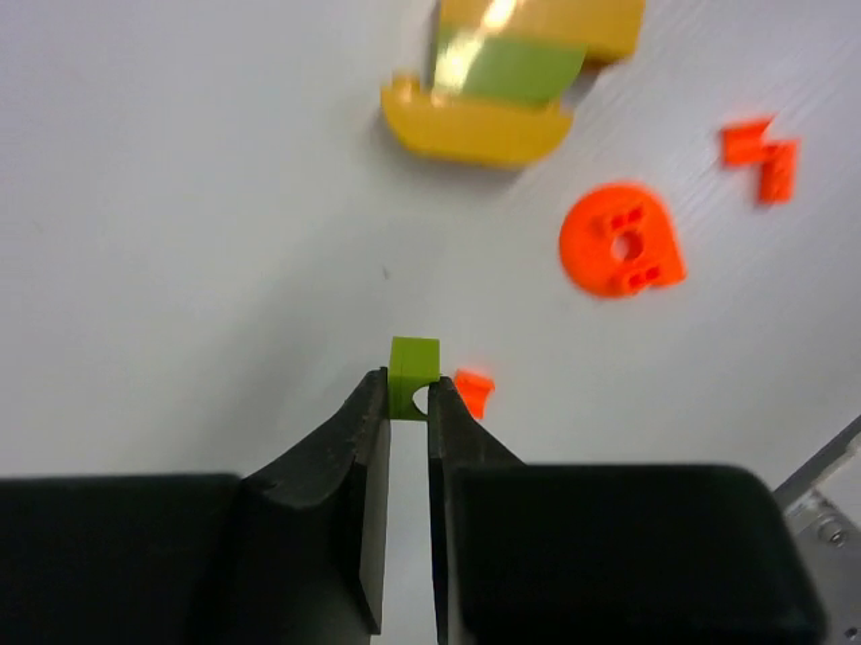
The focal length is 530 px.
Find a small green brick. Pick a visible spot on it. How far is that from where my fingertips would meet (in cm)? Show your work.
Where the fingertips would meet: at (411, 388), depth ≈ 14.9 cm
Small green brick: at (413, 358), depth ≈ 13.4 cm
Forward = object depth − fingertip depth = 13.4 − 14.9 = -1.5 cm
Right of the fingertips ≈ 0.1 cm
Down from the fingertips ≈ -1.0 cm
Distance = √(forward² + right² + down²) = √((-1.5)² + 0.1² + (-1.0)²) = 1.8 cm
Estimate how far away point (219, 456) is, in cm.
23.1
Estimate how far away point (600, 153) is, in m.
0.20
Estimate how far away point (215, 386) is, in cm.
22.2
